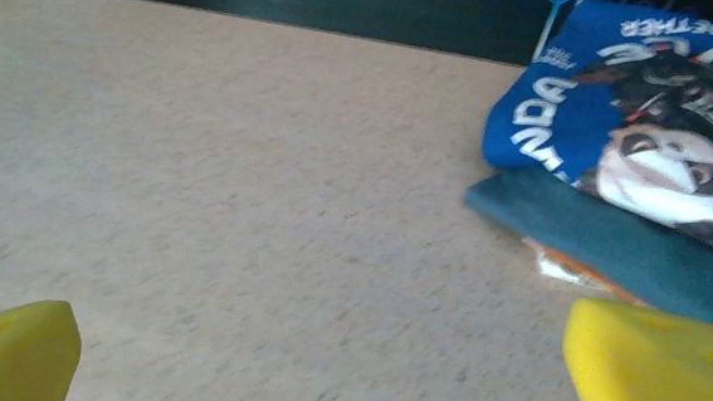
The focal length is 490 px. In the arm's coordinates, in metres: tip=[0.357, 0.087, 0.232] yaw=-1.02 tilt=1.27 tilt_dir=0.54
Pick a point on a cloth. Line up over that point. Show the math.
Cloth: pixel (610, 111)
Where the gripper would land: below the picture
Offset right in the picture ≈ 0.208 m
Offset up in the picture ≈ 0.217 m
Picture right, in the arm's axes = (cos(yaw), sin(yaw)) = (cos(-1.02), sin(-1.02)) = (0.523, -0.852)
Picture up, in the arm's axes = (-sin(yaw), cos(yaw)) = (0.852, 0.523)
Move = offset right × picture right + offset up × picture up = 0.208 × (0.523, -0.852) + 0.217 × (0.852, 0.523) = (0.294, -0.064) m
New position = tip + move = (0.357, 0.087) + (0.294, -0.064) = (0.651, 0.023) m
Distance to move = √(0.294² + (-0.064)²) = 0.301 m
Lined up to begin with (within 0.02 m)? 0.301 ≥ 0.02, so no
